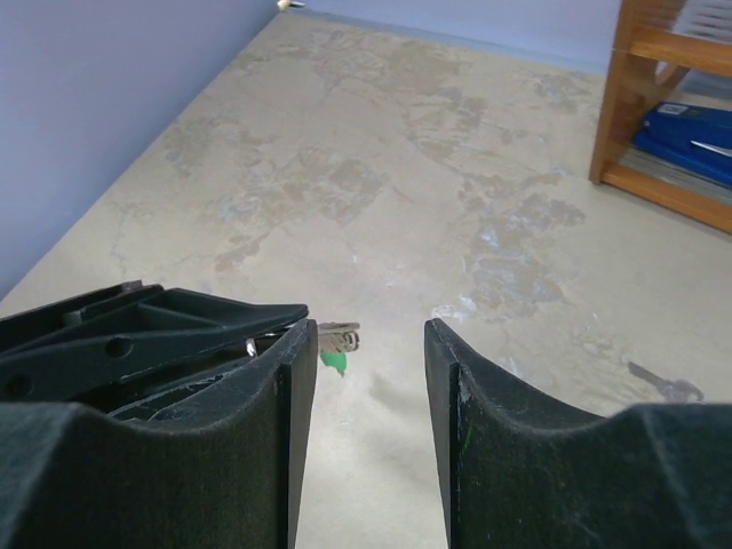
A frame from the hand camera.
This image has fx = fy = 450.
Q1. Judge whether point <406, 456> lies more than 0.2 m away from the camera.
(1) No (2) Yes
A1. 2

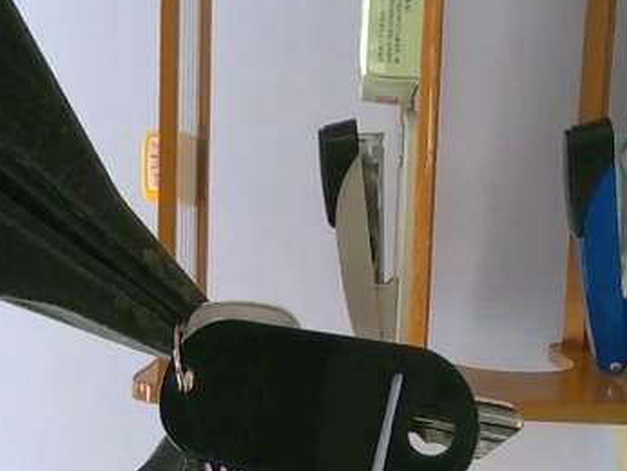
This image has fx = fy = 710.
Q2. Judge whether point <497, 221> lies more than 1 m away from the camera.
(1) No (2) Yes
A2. 1

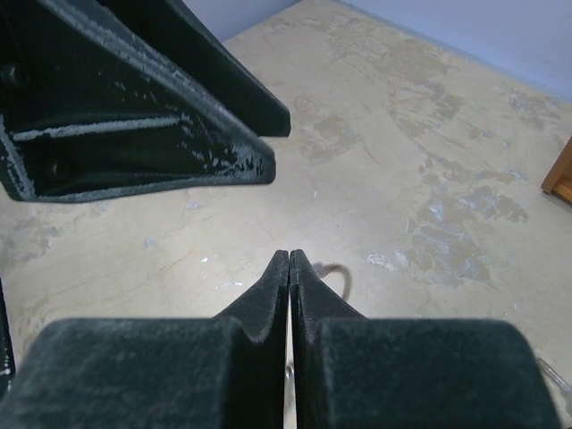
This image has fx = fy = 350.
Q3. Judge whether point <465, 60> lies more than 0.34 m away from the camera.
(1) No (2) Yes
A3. 2

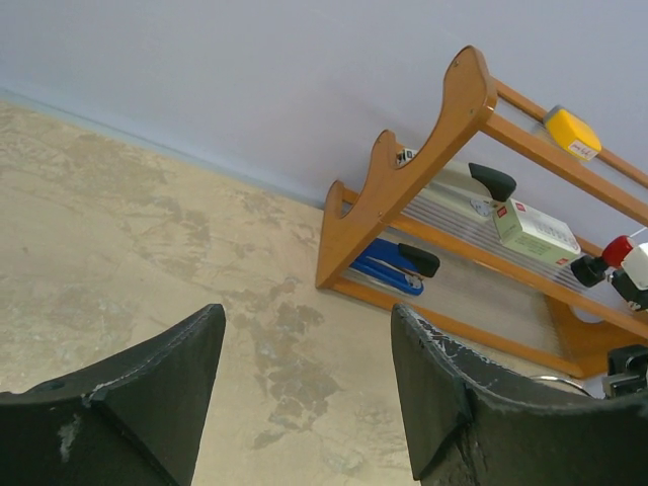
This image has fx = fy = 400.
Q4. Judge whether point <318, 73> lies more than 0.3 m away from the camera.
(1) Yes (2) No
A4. 1

